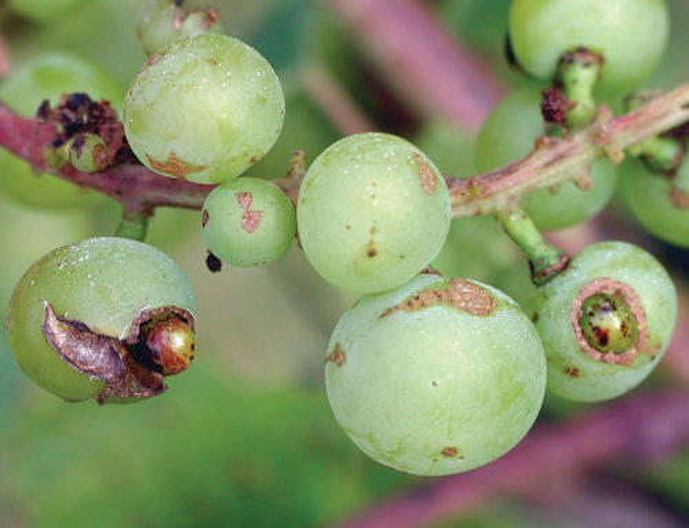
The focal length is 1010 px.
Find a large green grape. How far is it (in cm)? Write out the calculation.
Location: (436, 374)
Edge pixels: (325, 377), (543, 371)
Size in pixels = √((543 - 325)² + (377 - 371)²) = 218 px
Actual size ≈ 1.5 cm
Depth = focal length · actual size / size in pixels = 1010 · 1.5 / 218 = 6.9 cm
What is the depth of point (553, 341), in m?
0.075
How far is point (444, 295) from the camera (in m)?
0.069
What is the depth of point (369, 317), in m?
0.069
